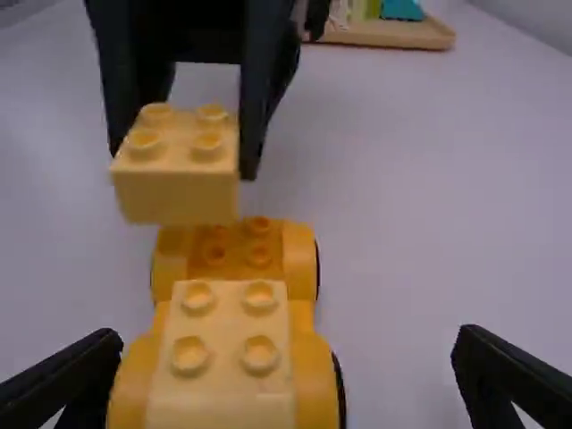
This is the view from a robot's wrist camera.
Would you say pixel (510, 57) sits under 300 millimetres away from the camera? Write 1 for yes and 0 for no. 0
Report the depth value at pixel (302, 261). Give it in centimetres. 12.2 centimetres
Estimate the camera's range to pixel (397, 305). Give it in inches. 5.7 inches
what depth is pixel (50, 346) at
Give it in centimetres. 12.3 centimetres
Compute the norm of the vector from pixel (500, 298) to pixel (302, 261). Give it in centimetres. 9.4 centimetres
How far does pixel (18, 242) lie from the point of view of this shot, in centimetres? 15.6 centimetres
